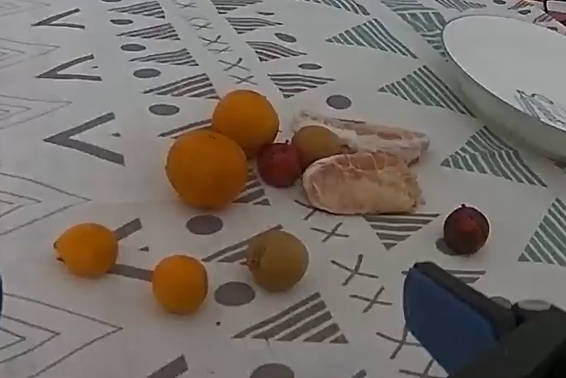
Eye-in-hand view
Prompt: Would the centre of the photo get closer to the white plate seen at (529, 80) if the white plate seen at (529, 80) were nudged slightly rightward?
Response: no

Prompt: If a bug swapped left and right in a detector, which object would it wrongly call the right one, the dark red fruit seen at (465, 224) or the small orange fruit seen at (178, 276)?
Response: the small orange fruit

